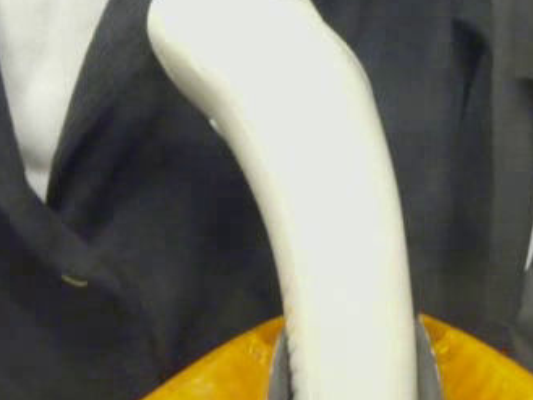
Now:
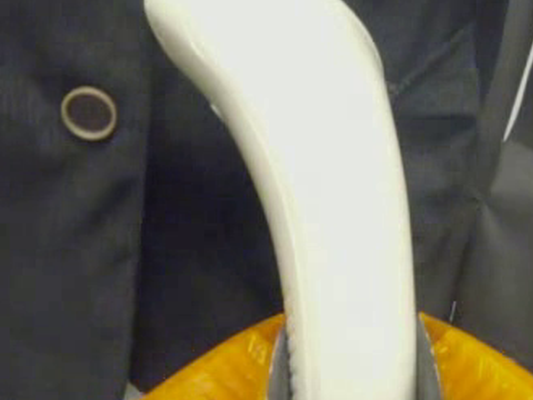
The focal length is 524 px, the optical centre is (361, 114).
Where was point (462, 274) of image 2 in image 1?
hidden
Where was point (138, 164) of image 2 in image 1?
out of view
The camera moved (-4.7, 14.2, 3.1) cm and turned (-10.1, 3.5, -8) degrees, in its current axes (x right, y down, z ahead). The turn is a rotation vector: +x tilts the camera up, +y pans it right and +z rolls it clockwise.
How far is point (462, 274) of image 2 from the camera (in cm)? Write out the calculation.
Same point in image 1: hidden, so can't triangulate
Depth ≈ 91.4 cm
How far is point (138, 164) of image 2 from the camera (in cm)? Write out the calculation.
Same point in image 1: out of view, so can't triangulate
Depth ≈ 19.6 cm
